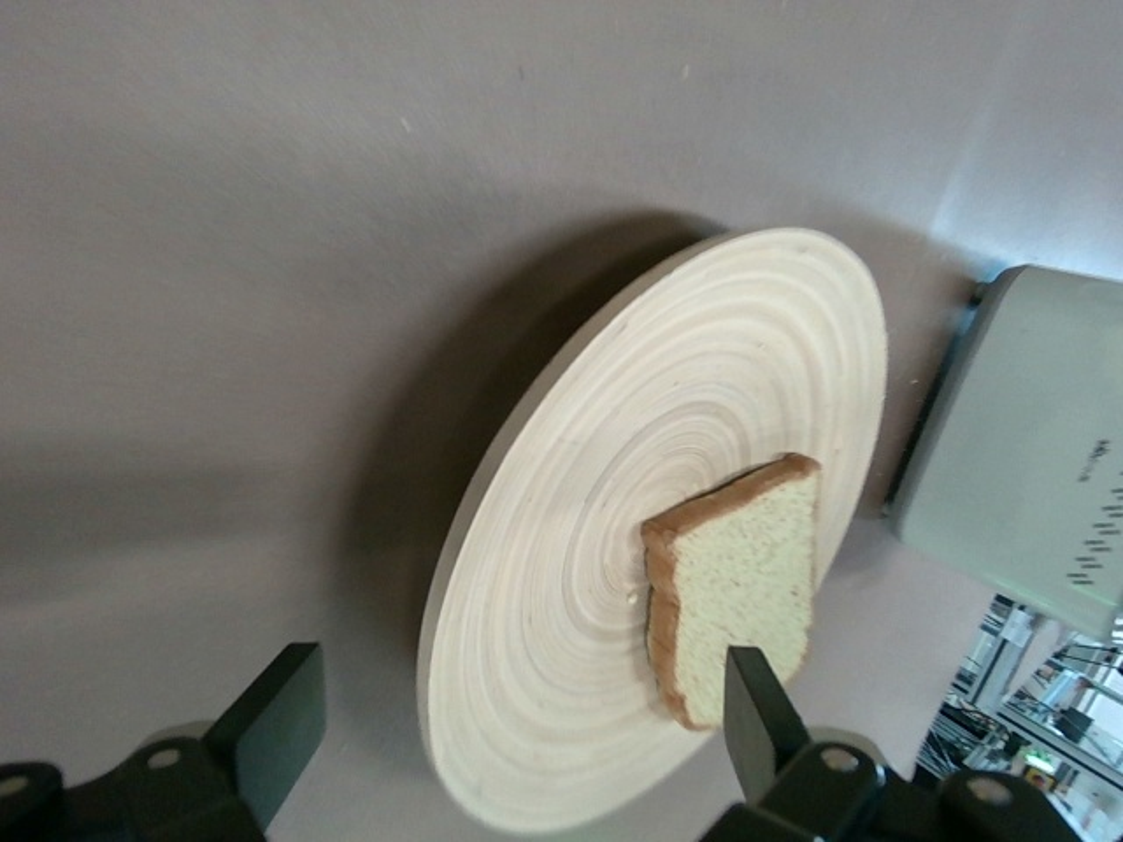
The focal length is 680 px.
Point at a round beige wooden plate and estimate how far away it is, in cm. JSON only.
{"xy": [739, 355], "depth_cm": 30.8}
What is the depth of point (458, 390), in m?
0.241
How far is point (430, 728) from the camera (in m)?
0.231
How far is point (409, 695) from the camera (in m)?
0.282
